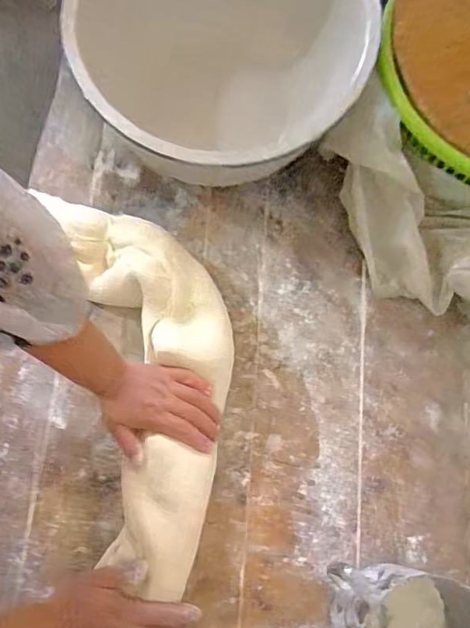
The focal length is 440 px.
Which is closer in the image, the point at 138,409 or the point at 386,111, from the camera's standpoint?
the point at 138,409

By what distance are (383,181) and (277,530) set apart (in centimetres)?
45.3

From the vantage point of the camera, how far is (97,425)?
20.37 inches

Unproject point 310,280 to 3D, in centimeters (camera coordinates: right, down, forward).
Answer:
(9.8, -3.8, 63.1)

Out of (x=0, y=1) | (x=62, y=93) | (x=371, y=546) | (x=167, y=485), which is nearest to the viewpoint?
(x=167, y=485)

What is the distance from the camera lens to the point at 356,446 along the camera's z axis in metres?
0.54

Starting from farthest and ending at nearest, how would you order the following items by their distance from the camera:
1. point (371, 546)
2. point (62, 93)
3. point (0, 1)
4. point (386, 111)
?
point (0, 1)
point (62, 93)
point (386, 111)
point (371, 546)

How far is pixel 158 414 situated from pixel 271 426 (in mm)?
153

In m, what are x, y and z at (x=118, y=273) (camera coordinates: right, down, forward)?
(-0.148, -0.046, 0.550)

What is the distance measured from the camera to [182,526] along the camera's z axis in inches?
17.04

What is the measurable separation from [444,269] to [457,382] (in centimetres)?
14.4

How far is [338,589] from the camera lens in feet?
1.49

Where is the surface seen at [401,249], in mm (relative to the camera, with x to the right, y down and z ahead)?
(211, -74, 623)

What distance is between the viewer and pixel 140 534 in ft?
1.39

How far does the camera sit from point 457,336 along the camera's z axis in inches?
24.38

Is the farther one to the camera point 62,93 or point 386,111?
point 62,93

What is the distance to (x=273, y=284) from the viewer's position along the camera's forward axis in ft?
2.04

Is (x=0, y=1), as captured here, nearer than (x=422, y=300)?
No

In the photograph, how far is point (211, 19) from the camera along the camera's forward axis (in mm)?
795

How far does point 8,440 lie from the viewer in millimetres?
498

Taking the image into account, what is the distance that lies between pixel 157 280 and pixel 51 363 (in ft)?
0.54

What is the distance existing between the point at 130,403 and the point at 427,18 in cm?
60.2

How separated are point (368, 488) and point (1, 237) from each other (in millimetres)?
475
